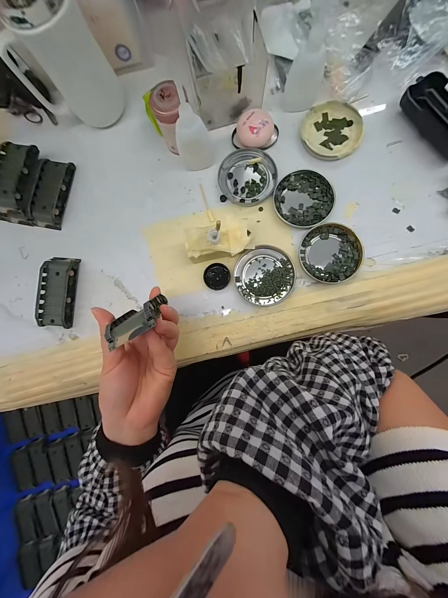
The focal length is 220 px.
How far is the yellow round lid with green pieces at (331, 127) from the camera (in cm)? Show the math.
Opposite edges: (299, 130), (363, 130)
Real span ≈ 8.7 cm
Span in the image = 363 - 299 = 64 px
Depth = focal length * real span / span in the image = 220 * 8.7 / 64 = 29.9 cm
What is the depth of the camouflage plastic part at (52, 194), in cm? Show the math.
Opposite edges: (59, 162), (43, 227)
Real span ≈ 9.8 cm
Span in the image = sqrt((59 - 43)^2 + (227 - 162)^2) = 67 px
Depth = focal length * real span / span in the image = 220 * 9.8 / 67 = 32.2 cm
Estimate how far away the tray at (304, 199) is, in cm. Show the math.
Opposite edges: (273, 199), (335, 199)
Real span ≈ 8.3 cm
Span in the image = 335 - 273 = 62 px
Depth = focal length * real span / span in the image = 220 * 8.3 / 62 = 29.5 cm
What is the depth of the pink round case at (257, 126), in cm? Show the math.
Opposite edges: (233, 131), (278, 131)
Real span ≈ 6.1 cm
Span in the image = 278 - 233 = 45 px
Depth = focal length * real span / span in the image = 220 * 6.1 / 45 = 29.8 cm
